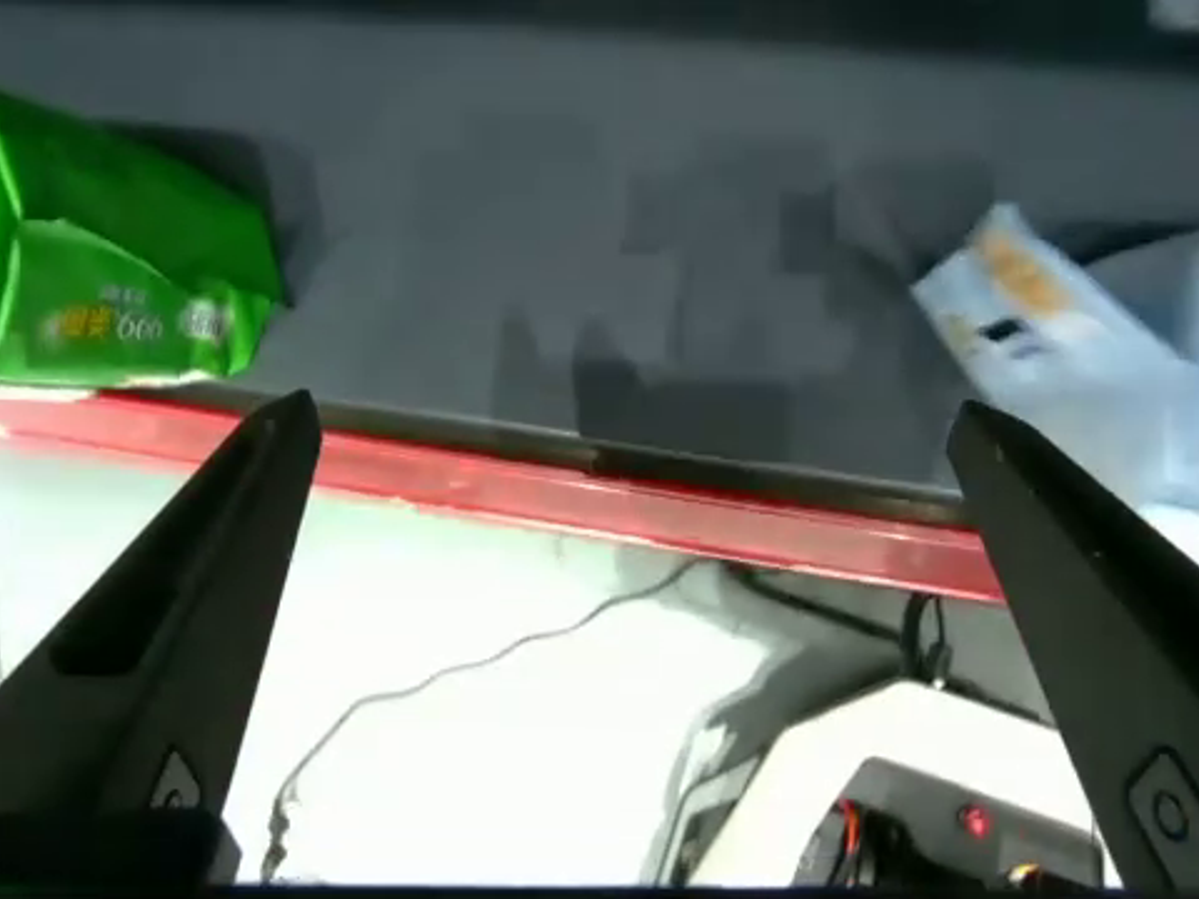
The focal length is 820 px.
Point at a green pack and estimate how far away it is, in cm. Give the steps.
Position in the image: (21, 235)
Endpoints: (23, 386), (35, 106)
Size in pixels = √((35 - 23)² + (386 - 106)²) = 280 px
Physical size ≈ 6.5 cm
Depth = focal length × physical size / size in pixels = 820 × 6.5 / 280 = 19.0 cm
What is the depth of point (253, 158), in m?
0.284
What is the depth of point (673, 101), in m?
0.260
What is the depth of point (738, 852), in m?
0.831
